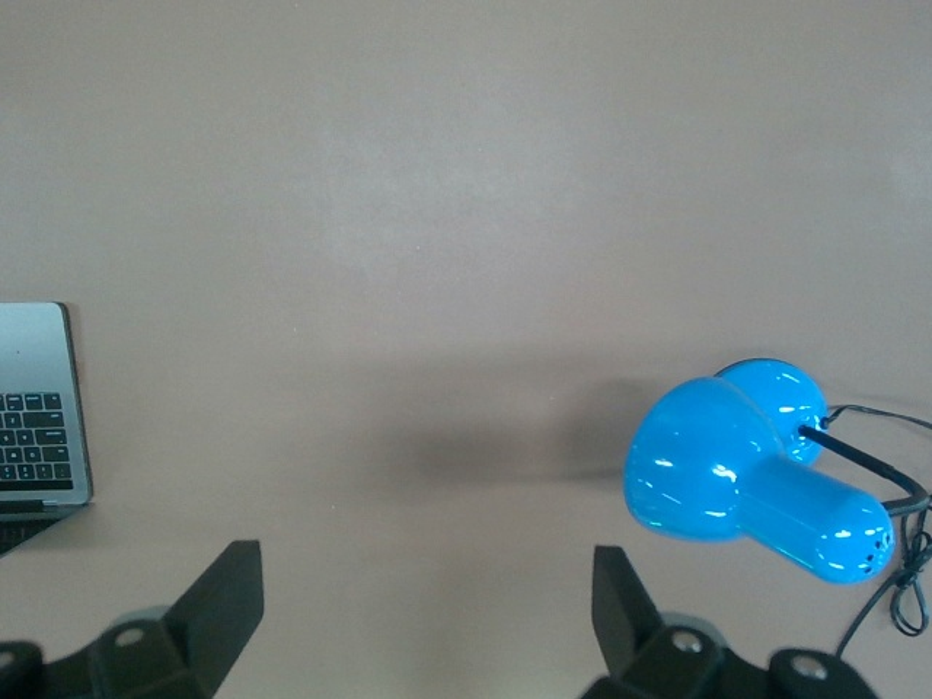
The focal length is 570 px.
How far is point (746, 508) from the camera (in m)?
0.326
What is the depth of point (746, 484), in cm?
32.9
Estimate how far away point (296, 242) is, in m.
0.551
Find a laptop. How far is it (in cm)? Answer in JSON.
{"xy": [47, 487], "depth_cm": 57.7}
